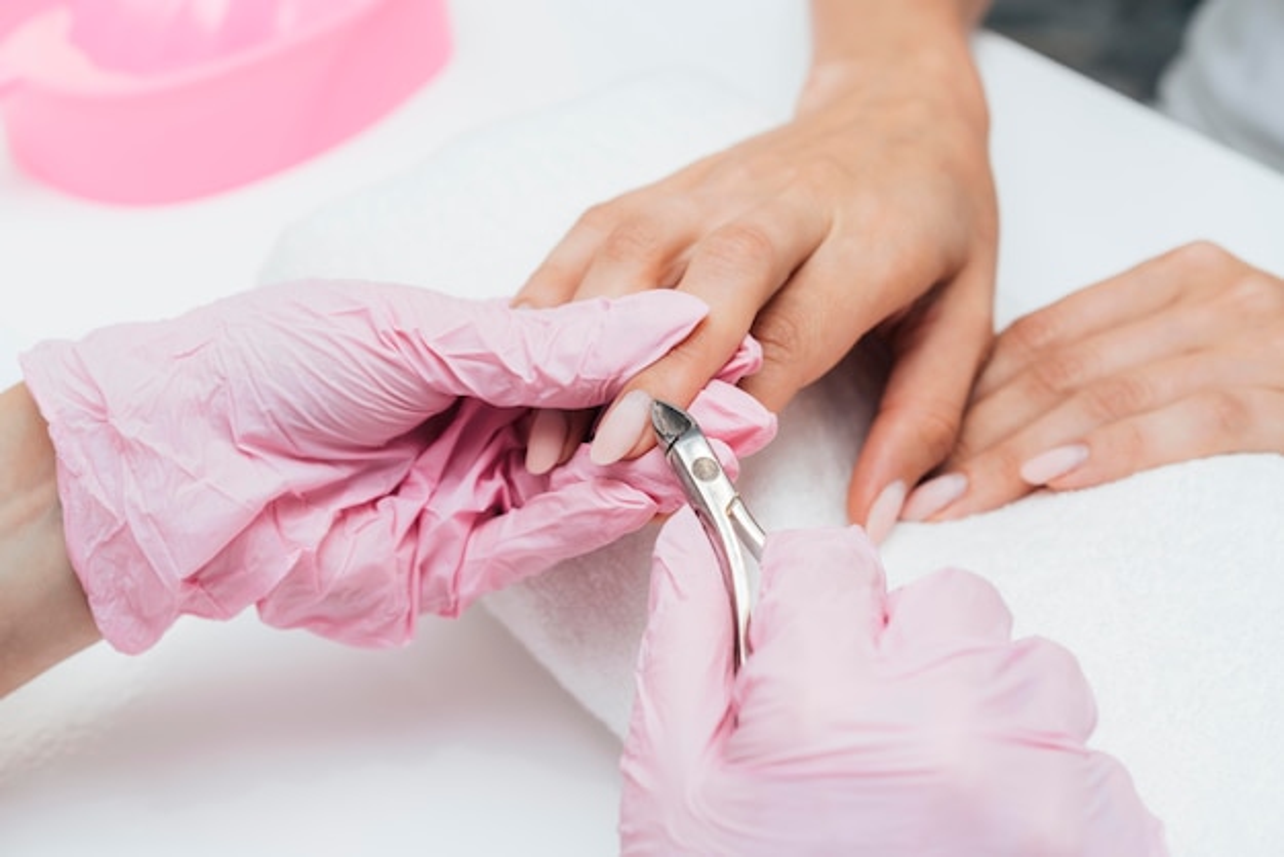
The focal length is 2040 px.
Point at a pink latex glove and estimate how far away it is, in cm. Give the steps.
Location: (349, 454)
Edges: (60, 484), (755, 404)
Size in the image = √((755 − 60)² + (484 − 404)²) = 700 px
Real size ≈ 18.5 cm
Distance from the camera = focal length × real size ÷ size in the image = 2040 × 18.5 ÷ 700 = 53.9 cm
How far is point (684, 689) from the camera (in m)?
0.479
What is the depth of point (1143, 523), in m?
0.564
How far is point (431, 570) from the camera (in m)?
0.555
